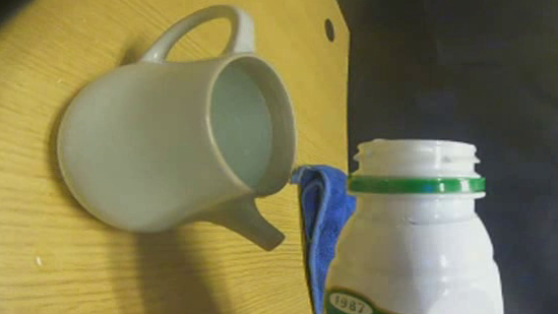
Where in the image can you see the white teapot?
(165,142)

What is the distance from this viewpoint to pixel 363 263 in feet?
0.248

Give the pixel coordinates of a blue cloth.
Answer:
(322, 218)

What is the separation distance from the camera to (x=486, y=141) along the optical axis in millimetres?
406

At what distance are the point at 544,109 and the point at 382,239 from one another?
0.502 m

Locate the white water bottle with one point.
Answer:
(414, 286)

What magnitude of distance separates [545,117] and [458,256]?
488 mm

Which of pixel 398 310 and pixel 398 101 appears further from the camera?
pixel 398 101

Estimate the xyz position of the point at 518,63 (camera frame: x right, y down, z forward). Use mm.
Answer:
(358, -209, 369)

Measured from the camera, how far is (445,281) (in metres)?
0.063

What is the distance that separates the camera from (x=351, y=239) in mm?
83

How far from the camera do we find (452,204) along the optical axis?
7.2 centimetres

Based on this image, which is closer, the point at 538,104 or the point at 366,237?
the point at 366,237

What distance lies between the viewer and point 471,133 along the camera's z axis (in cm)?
42.0

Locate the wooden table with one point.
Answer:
(33,286)

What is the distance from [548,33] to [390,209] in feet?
1.779

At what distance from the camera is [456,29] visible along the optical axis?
15.74 inches

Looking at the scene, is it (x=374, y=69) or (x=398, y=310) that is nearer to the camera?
(x=398, y=310)

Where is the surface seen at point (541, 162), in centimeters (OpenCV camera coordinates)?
(39.6, -1.6, 35.2)

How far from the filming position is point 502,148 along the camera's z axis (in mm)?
390
